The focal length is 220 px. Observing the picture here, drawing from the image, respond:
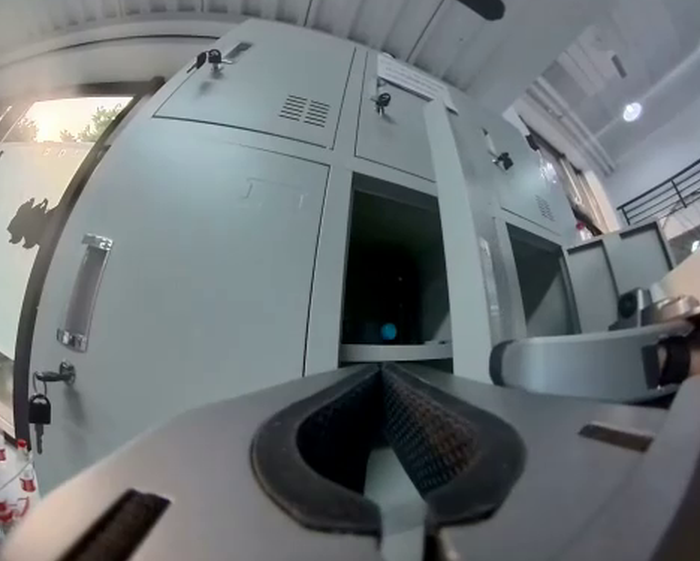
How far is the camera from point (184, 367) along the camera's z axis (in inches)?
6.50

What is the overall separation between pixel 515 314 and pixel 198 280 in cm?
39.6

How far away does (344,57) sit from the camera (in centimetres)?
35.7

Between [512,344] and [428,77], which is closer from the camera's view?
[512,344]

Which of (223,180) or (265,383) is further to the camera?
(223,180)

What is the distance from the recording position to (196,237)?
0.195 metres

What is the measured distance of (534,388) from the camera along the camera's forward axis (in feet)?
0.245

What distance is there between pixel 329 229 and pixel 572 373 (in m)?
0.227

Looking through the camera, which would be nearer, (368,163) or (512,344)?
(512,344)

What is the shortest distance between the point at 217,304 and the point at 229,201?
0.105 m

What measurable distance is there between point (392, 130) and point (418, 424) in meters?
0.389

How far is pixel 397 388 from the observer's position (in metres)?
0.097

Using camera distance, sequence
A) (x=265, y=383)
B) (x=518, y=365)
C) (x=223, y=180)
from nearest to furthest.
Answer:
1. (x=518, y=365)
2. (x=265, y=383)
3. (x=223, y=180)

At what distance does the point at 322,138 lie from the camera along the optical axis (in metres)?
0.272

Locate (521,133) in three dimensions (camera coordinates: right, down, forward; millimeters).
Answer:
(577, -498, 540)

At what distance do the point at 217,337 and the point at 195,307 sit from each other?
3.3 centimetres

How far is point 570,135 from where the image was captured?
105.58 inches

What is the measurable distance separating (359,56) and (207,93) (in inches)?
14.31

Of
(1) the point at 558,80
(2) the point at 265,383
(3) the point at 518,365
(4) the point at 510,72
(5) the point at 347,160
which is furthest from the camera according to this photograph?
(1) the point at 558,80

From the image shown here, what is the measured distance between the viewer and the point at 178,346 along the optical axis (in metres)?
0.168

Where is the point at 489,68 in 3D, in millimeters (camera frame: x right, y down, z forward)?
(882, -1394, 922)

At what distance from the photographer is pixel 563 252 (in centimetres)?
39.8

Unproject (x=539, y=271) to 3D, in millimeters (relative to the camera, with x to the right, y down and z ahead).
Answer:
(514, -14, 490)
